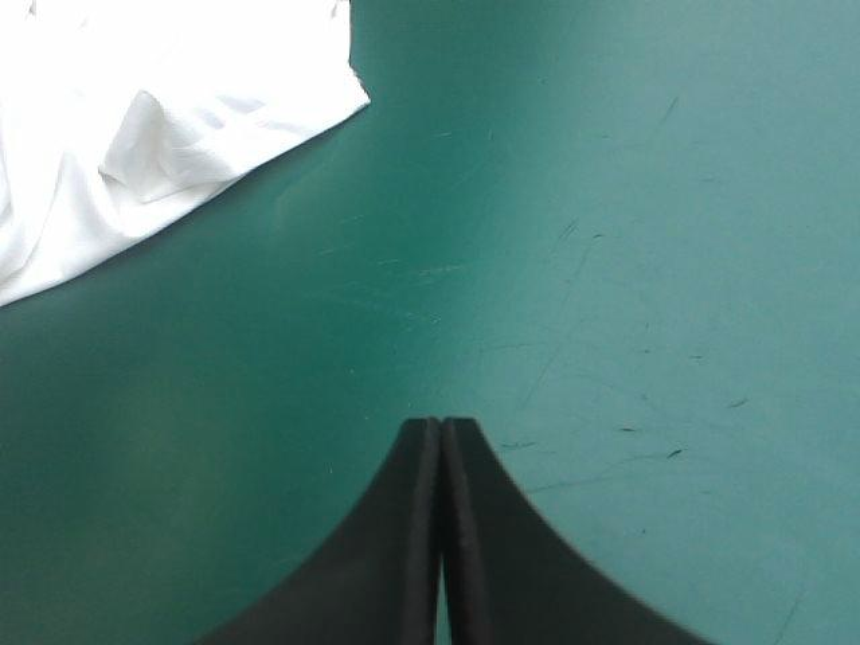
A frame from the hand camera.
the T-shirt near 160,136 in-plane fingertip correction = 132 millimetres left / 29 millimetres up
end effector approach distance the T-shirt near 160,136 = 227 millimetres
